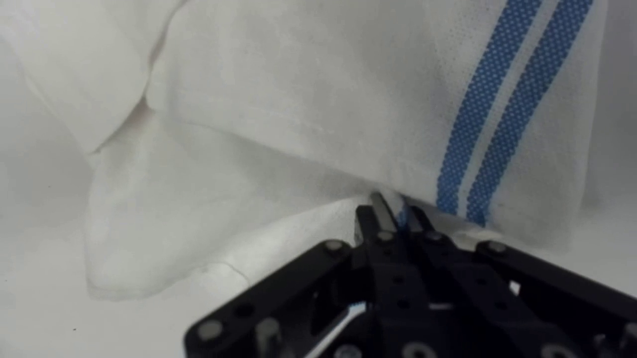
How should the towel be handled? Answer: Pinch it firmly by an edge or fold and lift it slowly so it doesn't slip or bunch up.
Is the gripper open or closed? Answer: Closed, or nearly so
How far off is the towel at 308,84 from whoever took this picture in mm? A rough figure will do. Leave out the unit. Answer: 153
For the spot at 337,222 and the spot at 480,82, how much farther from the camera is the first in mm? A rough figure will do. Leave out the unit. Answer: 49
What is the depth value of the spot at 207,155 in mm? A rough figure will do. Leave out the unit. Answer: 192
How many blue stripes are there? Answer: There are two blue stripes.
